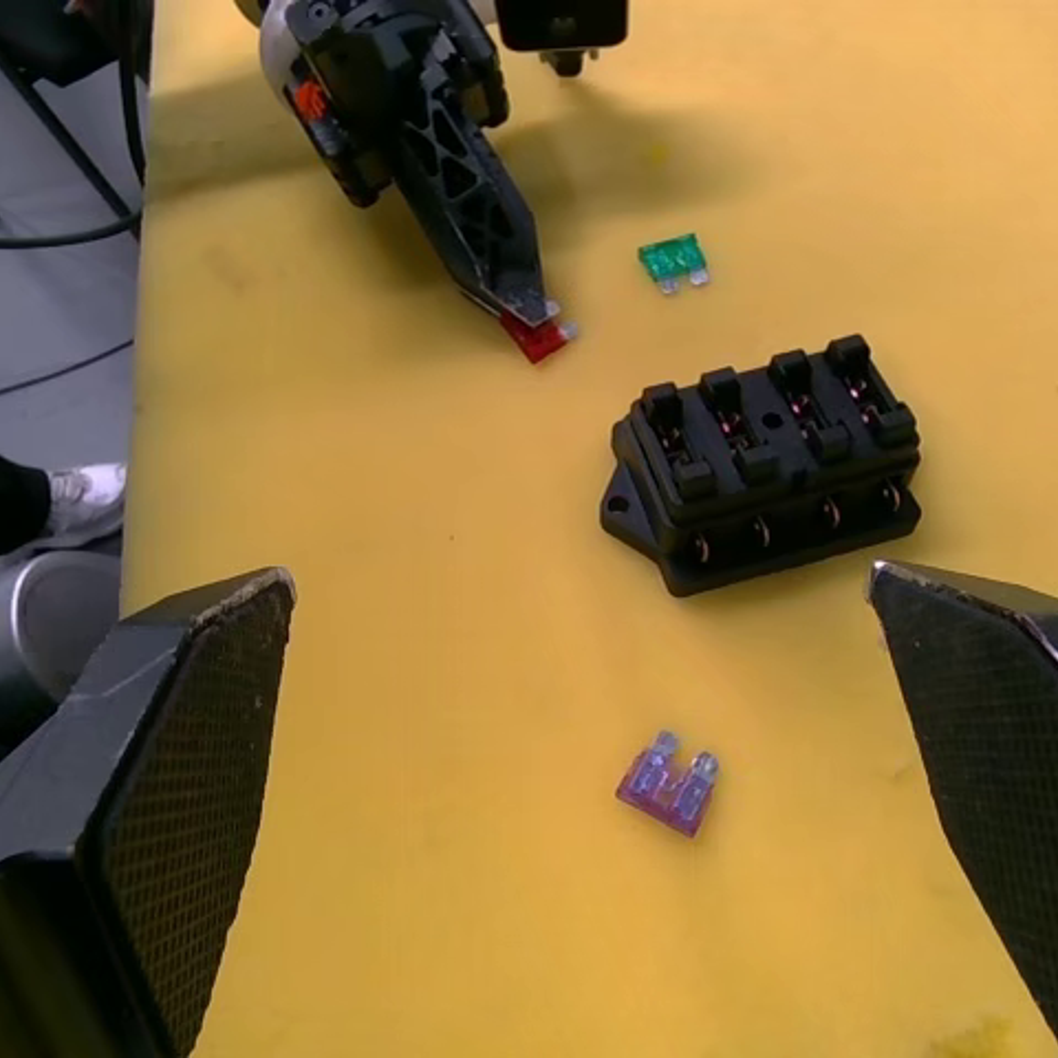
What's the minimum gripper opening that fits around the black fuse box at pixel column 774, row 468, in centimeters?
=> Around 4.9 cm
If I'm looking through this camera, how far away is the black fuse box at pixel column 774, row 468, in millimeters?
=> Around 193 mm
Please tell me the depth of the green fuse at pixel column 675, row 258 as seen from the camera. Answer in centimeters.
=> Around 26.8 cm
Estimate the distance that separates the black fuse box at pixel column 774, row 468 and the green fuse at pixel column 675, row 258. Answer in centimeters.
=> Around 10.3 cm
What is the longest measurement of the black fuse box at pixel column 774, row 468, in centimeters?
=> Around 7.6 cm
